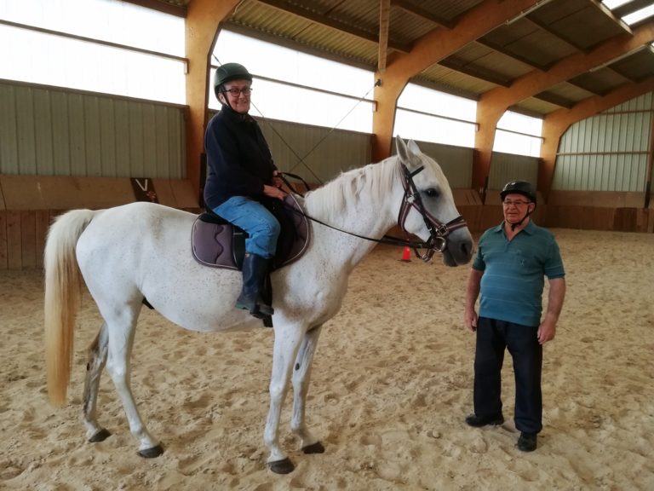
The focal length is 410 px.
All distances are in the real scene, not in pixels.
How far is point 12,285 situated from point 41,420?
4722 mm

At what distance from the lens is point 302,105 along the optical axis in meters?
11.3

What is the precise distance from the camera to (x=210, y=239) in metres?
2.49

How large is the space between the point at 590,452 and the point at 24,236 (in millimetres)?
8602

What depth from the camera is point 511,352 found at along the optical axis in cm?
276

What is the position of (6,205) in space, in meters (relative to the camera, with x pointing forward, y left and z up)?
(7.19, 5.56, 0.69)

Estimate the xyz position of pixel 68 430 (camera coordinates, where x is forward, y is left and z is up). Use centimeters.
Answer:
(276, 172, -123)

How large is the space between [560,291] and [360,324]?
3.08m

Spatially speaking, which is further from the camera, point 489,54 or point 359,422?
point 489,54

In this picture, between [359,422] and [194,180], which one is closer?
[359,422]

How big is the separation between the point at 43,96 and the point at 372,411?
323 inches

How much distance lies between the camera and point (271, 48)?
1027cm

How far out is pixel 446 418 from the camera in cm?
304

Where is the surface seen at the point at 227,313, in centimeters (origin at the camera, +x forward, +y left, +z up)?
(250, 60, -41)

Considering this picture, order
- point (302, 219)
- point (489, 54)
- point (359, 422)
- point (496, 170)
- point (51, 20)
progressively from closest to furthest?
point (302, 219), point (359, 422), point (51, 20), point (489, 54), point (496, 170)

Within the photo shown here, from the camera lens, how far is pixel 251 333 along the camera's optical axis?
485 centimetres

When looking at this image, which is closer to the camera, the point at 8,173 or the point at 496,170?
the point at 8,173

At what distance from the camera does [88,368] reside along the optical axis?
9.21ft

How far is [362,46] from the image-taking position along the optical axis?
38.0 feet

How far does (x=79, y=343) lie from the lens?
4.43 m

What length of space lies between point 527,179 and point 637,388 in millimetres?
17733

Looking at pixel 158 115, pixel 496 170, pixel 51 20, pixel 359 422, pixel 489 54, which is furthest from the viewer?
pixel 496 170

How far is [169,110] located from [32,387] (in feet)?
24.1
